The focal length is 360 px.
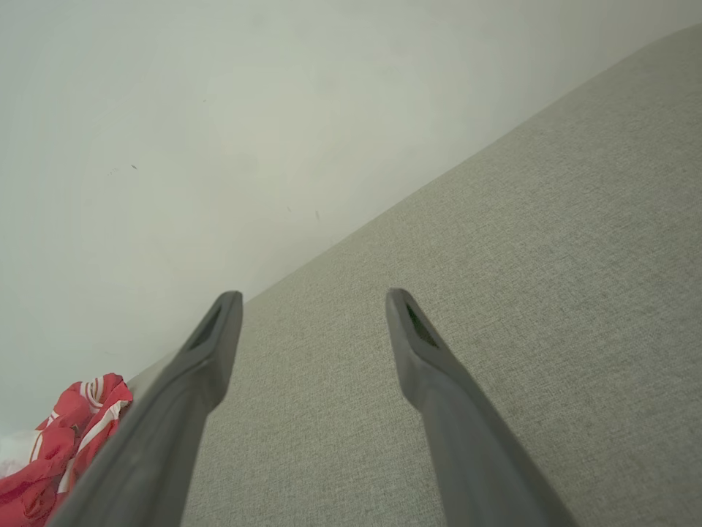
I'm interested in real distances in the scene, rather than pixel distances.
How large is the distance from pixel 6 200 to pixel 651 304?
32.93 inches

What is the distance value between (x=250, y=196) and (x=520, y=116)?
41.9cm

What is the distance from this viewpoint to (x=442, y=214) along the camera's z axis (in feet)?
1.124

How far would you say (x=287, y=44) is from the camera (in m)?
0.466

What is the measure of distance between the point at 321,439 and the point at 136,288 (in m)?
0.575

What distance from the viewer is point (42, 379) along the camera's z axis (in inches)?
30.27

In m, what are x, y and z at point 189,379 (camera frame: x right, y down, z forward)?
(-0.034, 0.025, 0.074)

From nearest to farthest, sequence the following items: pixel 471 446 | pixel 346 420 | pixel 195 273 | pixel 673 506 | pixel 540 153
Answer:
pixel 471 446 < pixel 673 506 < pixel 346 420 < pixel 540 153 < pixel 195 273

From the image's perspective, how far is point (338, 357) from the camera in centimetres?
27.7

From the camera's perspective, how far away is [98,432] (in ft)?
1.374

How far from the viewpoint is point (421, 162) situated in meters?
0.554

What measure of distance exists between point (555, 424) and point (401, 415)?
0.261 feet

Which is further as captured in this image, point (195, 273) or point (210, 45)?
point (195, 273)

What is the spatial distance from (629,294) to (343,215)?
1.455 ft

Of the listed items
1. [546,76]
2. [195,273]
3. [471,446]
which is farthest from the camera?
[195,273]

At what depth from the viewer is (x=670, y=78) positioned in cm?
29.9

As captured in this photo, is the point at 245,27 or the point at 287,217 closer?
the point at 245,27

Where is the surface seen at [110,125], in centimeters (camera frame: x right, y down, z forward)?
(-36.1, -20.7, 50.5)

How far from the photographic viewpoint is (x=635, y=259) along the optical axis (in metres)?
0.200

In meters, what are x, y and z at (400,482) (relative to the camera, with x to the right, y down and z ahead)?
(0.026, 0.115, 0.188)

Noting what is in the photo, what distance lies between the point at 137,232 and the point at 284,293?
34.2 cm

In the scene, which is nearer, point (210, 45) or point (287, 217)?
point (210, 45)

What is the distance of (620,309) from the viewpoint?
18.6 cm
